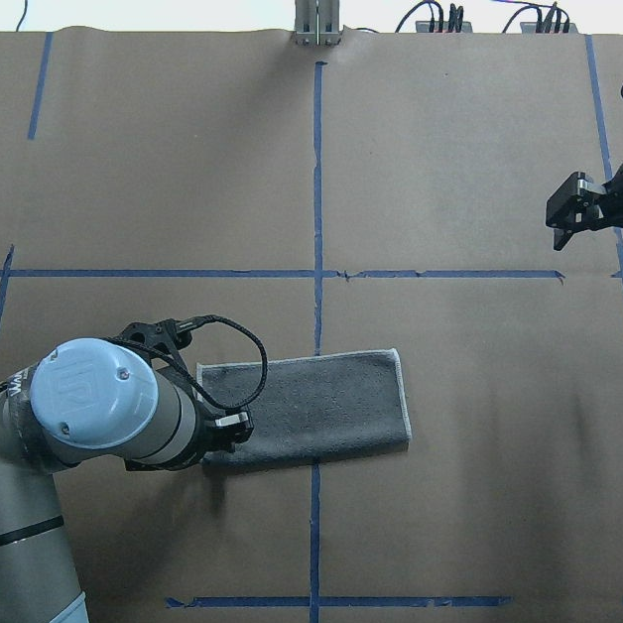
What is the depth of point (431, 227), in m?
0.926
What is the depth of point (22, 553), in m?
0.496
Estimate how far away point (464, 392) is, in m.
0.839
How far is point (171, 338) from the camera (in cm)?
65.1
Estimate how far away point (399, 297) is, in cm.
88.9
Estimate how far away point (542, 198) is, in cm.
93.9
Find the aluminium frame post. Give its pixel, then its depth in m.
(316, 22), 0.990 m
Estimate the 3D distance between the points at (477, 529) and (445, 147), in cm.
52.3
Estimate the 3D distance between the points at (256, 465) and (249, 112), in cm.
50.6
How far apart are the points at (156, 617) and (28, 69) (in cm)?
79.0
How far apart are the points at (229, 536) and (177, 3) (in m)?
0.930
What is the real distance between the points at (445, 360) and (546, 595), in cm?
29.0
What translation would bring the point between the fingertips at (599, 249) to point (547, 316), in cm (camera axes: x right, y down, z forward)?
-1.0, 6.3, 14.9
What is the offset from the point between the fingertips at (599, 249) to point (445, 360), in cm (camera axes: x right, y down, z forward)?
-14.3, 11.8, 12.2
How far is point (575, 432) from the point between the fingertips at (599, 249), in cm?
22.3
